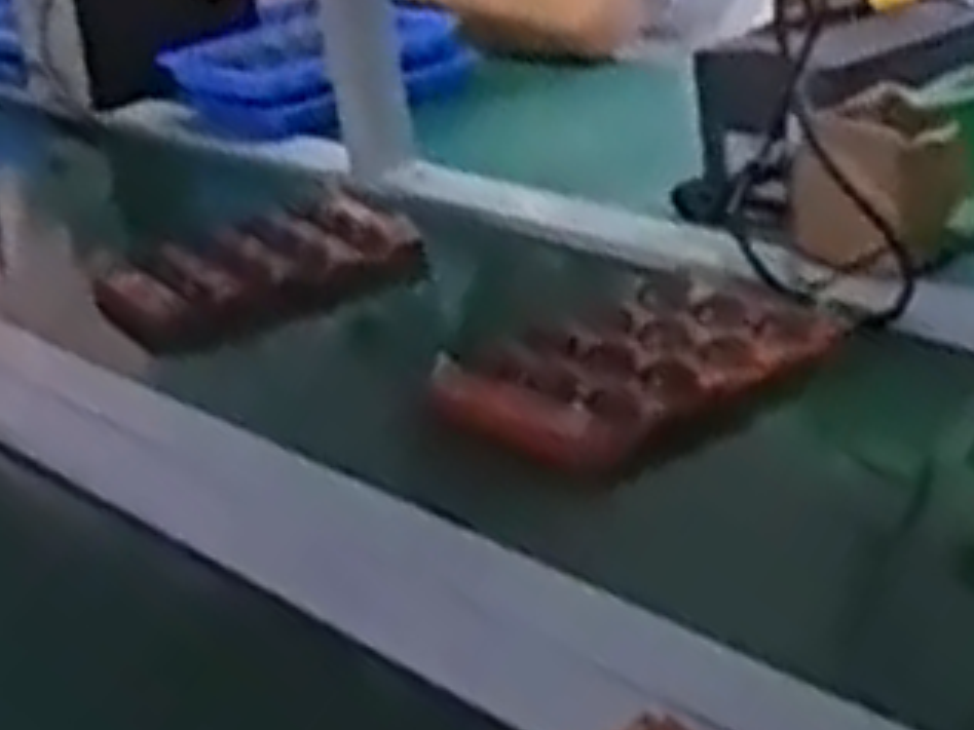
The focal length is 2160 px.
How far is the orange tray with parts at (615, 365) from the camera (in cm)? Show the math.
Edges: (474, 435), (827, 308)
Actual span ≈ 20.4 cm
Span in pixels = sqrt((827 - 474)^2 + (435 - 308)^2) = 375 px
Distance from the camera = focal length * actual span / span in pixels = 2160 * 20.4 / 375 = 117.5 cm
